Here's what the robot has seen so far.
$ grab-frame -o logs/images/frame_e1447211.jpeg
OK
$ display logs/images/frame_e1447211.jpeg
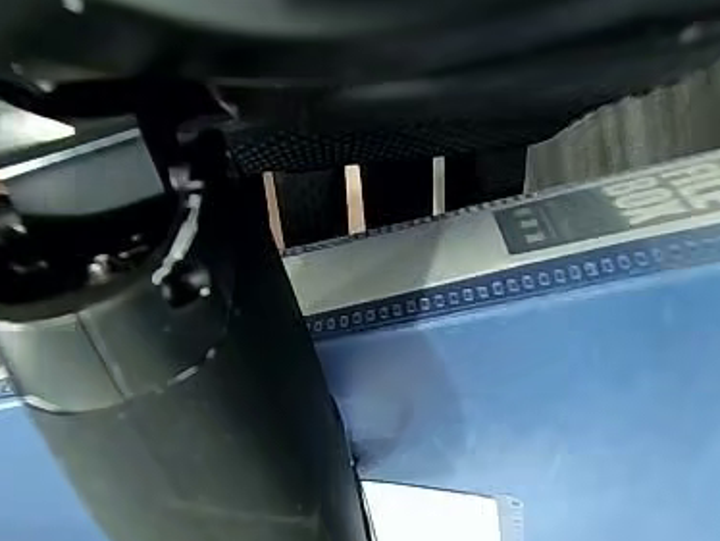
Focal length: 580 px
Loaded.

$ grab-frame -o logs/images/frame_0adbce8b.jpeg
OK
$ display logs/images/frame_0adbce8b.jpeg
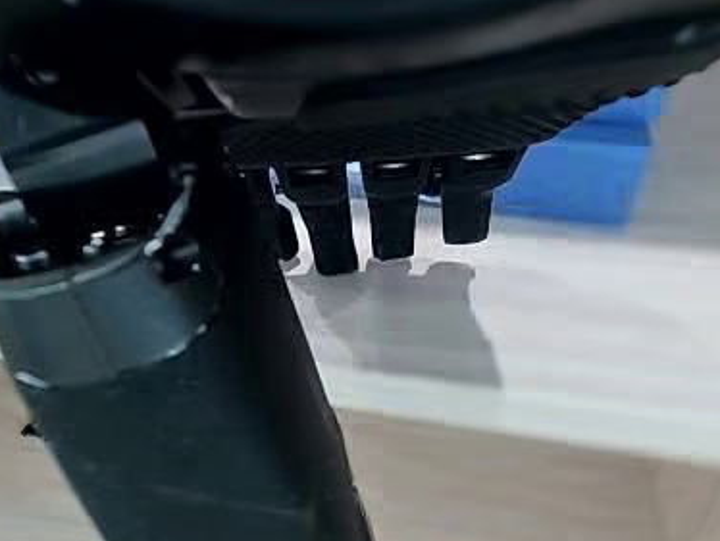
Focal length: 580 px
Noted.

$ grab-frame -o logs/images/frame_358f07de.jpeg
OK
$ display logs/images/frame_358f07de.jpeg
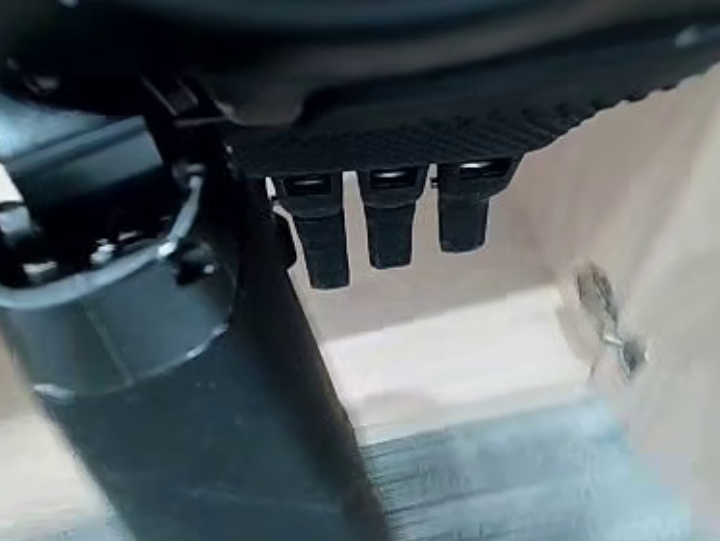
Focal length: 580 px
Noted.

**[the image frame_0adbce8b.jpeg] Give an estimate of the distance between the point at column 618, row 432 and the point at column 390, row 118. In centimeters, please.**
About 12.9cm

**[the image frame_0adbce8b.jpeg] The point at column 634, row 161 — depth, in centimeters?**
About 21.8cm

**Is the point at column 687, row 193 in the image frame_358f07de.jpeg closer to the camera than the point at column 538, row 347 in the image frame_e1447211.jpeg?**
No

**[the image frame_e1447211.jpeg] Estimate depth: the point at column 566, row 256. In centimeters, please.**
About 10.1cm

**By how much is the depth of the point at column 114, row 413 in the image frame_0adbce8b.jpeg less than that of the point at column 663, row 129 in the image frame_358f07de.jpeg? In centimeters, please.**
26.1cm

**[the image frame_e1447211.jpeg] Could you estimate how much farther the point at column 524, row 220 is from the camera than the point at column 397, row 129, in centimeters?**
About 3.7cm

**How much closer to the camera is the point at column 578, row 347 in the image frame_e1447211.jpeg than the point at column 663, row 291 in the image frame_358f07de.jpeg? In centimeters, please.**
27.9cm

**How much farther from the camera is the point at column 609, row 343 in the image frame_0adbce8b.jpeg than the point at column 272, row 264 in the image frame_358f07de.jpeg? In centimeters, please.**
11.0cm

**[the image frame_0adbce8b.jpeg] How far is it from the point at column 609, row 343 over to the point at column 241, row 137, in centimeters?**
About 14.5cm

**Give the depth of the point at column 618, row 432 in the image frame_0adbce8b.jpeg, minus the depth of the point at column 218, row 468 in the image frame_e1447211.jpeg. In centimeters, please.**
8.6cm

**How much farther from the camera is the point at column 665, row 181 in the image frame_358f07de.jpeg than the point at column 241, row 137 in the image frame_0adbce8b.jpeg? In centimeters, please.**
26.8cm

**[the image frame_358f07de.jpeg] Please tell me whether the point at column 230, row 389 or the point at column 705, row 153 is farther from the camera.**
The point at column 705, row 153

